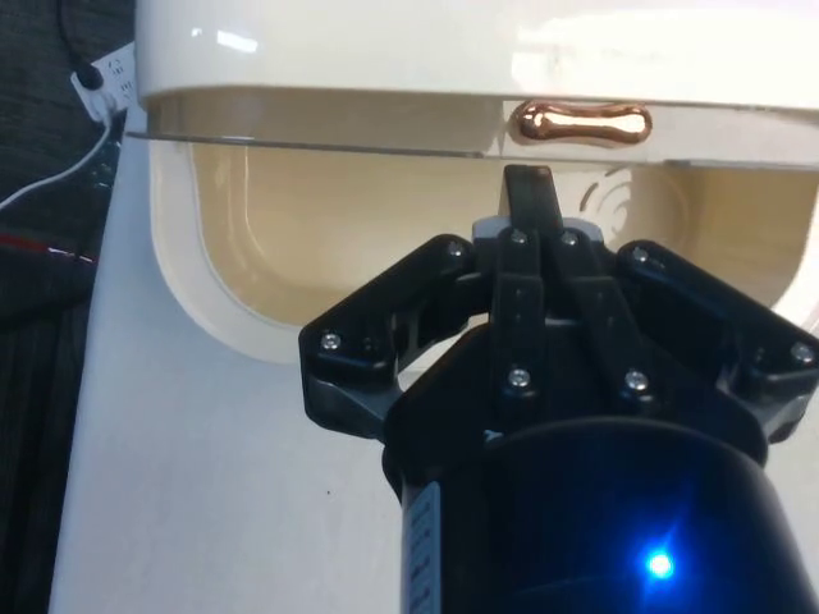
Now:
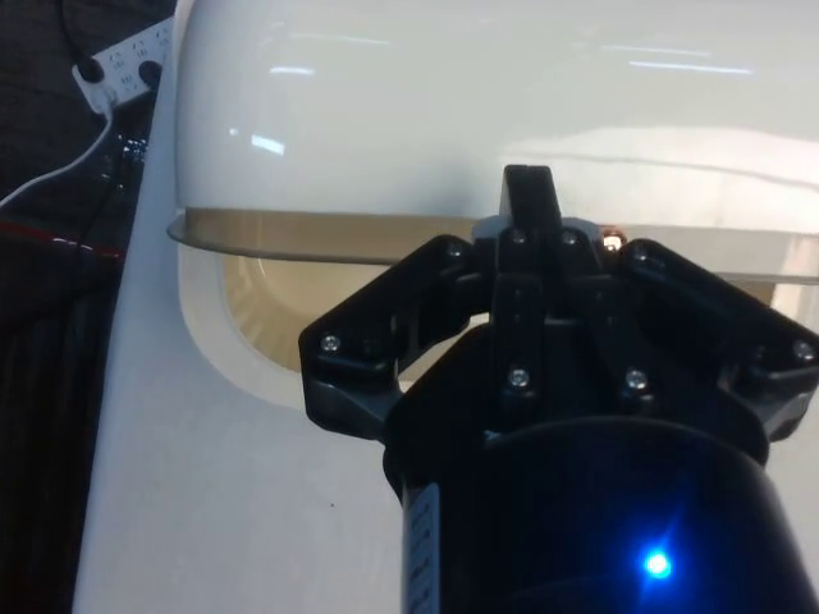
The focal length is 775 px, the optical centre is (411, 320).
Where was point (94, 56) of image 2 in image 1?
[93, 64]
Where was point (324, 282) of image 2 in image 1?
[319, 249]
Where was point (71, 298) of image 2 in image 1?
[64, 304]
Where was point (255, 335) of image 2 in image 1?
[242, 289]
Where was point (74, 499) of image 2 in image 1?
hidden
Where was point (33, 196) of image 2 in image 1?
[30, 206]
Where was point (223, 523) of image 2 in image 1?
[211, 516]
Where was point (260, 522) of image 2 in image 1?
[251, 514]
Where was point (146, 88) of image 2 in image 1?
hidden
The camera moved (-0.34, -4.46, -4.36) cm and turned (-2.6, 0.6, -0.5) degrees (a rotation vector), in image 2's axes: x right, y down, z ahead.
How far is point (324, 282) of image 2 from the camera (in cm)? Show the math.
In image 1: (319, 249)
Lens distortion: small
Without the rotation = (319, 249) rotated by (2.6, -0.6, 0.5) degrees = (311, 212)
Disparity in y = 212 − 282 = -70 px
Pixels from centre = 212 − 320 = -108 px
Depth = (focal length × move down − pixels from centre × move ahead) ÷ disparity = (775 × (-4.46) − (-108) × (-4.36)) ÷ (-70) = (-3456.5 − 470.88) ÷ (-70) = -3927.38 ÷ (-70) = 56.1 cm
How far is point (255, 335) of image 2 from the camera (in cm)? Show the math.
In image 1: (242, 289)
Lens distortion: small
Without the rotation = (242, 289) rotated by (2.6, -0.6, 0.5) degrees = (233, 252)
Disparity in y = 252 − 335 = -83 px
Pixels from centre = 252 − 320 = -68 px
Depth = (focal length × move down − pixels from centre × move ahead) ÷ disparity = (775 × (-4.46) − (-68) × (-4.36)) ÷ (-83) = (-3456.5 − 296.48) ÷ (-83) = -3752.98 ÷ (-83) = 45.2 cm
